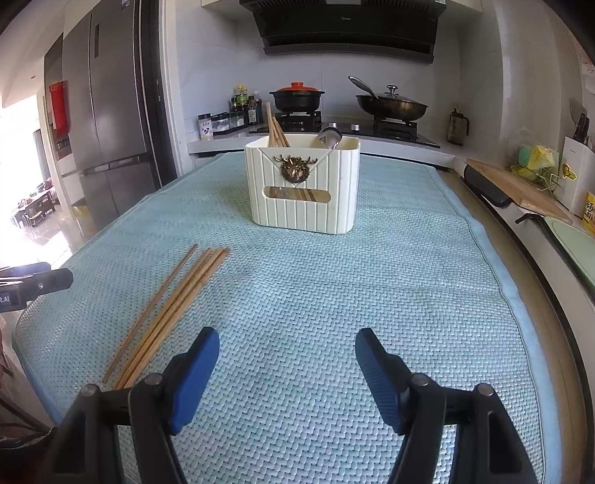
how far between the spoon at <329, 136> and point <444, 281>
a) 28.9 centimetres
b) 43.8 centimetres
a
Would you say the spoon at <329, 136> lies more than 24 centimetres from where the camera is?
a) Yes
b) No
a
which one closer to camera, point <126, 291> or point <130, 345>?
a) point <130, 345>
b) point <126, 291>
a
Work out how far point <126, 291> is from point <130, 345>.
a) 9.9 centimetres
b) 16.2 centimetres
a
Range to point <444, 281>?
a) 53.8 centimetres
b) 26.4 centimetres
b
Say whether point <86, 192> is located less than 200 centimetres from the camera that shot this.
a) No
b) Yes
b
